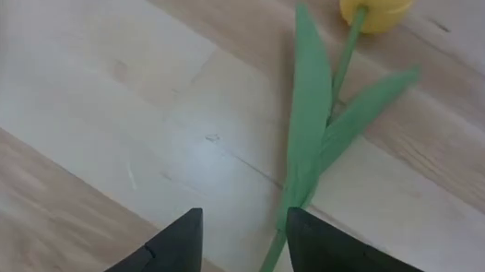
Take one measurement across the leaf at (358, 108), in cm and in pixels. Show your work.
Actual span ≈ 1.4 cm
Opposite edges: (352, 101), (371, 121)
Span in pixels = √((371 - 352)² + (121 - 101)²) = 28 px
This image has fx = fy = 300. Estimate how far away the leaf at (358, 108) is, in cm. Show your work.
Depth = focal length × actual span / span in pixels = 300 × 1.4 / 28 = 15.0 cm
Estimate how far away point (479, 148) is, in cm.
15.5
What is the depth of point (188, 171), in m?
0.13
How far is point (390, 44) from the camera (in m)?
0.16
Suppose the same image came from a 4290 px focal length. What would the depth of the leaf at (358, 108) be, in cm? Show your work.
Depth = focal length × actual span / span in pixels = 4290 × 1.4 / 28 = 214.5 cm
